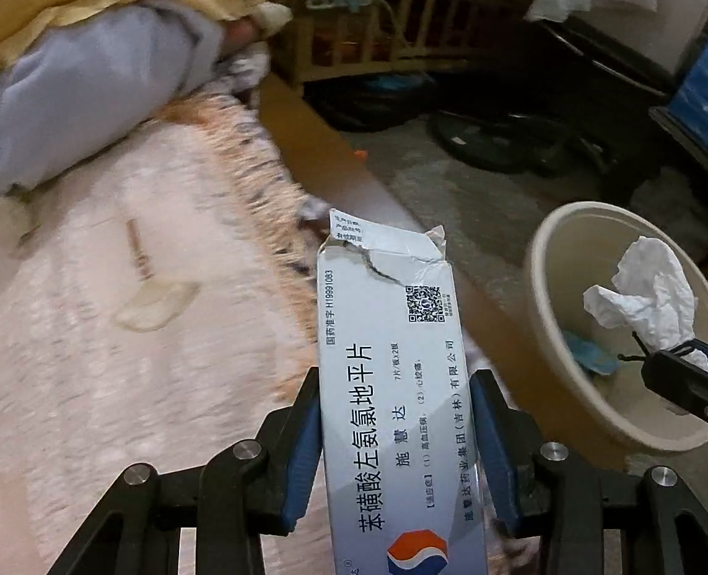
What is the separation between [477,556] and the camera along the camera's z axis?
0.290ft

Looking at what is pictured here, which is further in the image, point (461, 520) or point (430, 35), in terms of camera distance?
point (430, 35)

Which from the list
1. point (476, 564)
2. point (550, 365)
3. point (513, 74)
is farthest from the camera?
point (513, 74)

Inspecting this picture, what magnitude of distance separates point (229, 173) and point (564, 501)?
298 millimetres

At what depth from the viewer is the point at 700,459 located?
0.587 meters

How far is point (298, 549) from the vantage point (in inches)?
6.10

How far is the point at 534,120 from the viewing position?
3.800ft

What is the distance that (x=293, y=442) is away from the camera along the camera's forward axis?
0.281ft

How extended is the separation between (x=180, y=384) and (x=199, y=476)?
146mm

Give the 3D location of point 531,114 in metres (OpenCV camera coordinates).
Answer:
(0.636, -0.640, 1.187)

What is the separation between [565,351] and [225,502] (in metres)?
0.241

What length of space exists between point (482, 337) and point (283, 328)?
0.127 meters

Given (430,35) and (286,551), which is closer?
(286,551)

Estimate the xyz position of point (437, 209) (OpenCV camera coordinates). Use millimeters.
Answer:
(217, -206, 970)

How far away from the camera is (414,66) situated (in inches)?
39.97

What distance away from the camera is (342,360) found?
0.348 feet

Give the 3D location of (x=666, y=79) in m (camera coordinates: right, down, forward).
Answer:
(0.808, -0.567, 0.639)

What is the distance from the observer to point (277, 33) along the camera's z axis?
0.865m

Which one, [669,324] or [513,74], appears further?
[513,74]

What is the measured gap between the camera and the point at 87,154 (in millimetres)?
291

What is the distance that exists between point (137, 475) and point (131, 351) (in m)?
0.178

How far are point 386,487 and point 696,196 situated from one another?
1074 mm

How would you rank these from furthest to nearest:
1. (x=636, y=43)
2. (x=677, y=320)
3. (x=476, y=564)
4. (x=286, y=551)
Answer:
(x=636, y=43) → (x=286, y=551) → (x=677, y=320) → (x=476, y=564)
